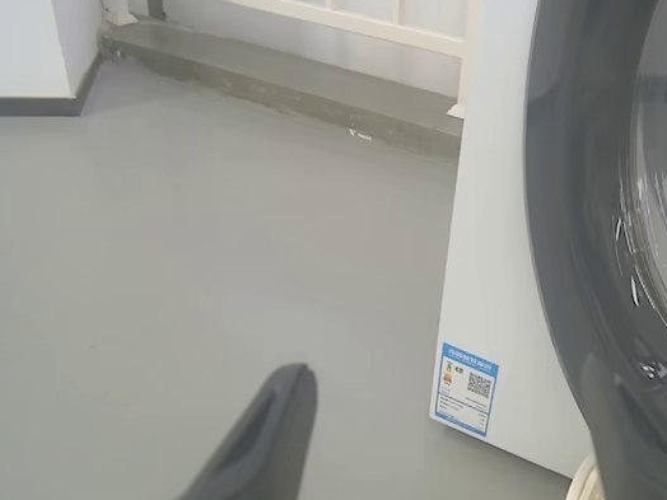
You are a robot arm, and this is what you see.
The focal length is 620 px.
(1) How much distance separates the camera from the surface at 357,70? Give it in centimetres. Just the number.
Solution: 156.2
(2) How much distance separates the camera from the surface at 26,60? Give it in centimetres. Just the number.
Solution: 140.4
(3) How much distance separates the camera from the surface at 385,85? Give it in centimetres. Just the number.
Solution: 148.6
